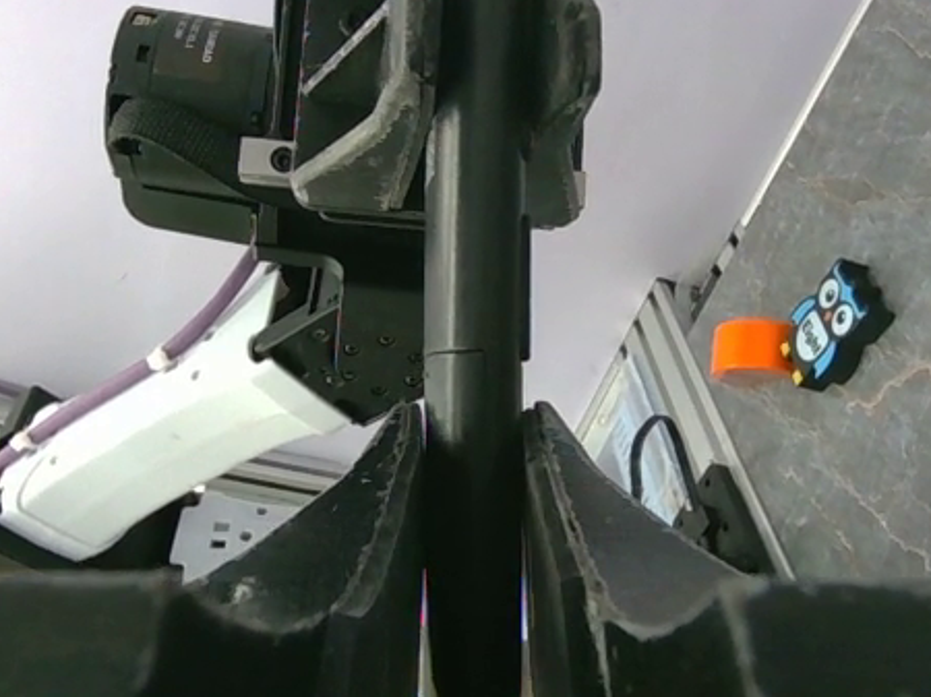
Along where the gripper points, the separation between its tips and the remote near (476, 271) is 7 mm.
